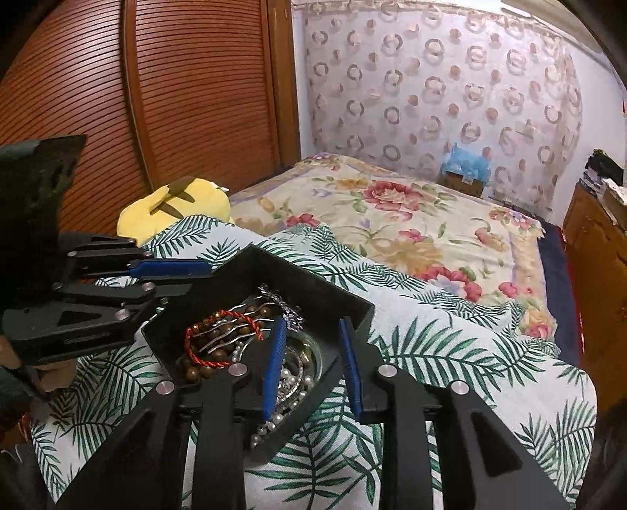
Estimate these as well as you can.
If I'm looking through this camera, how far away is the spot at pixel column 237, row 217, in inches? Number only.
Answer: 31.7
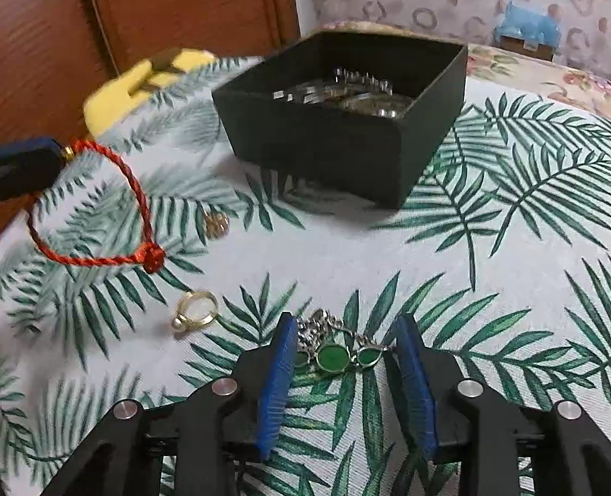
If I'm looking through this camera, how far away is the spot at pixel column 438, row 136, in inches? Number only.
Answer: 7.5
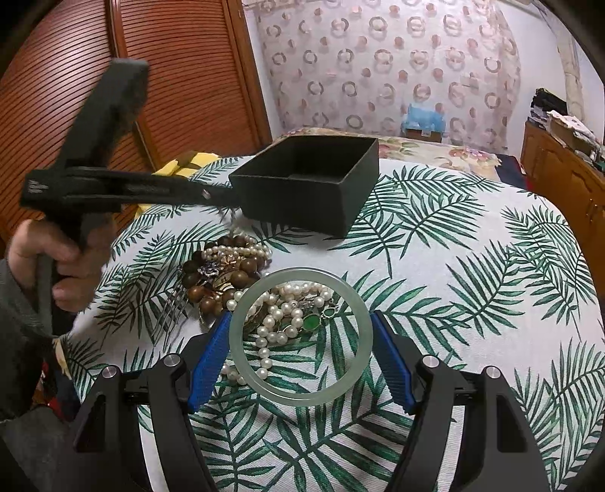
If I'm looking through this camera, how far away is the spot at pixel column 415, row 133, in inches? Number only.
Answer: 58.7
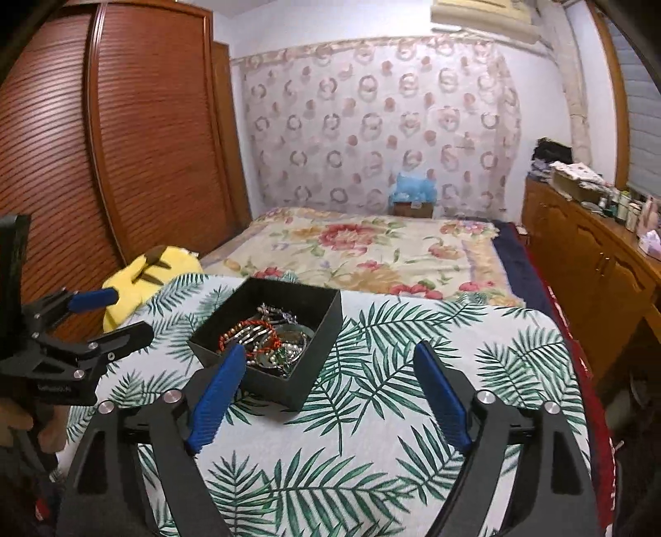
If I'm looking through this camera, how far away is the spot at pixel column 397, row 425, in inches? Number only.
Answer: 7.7
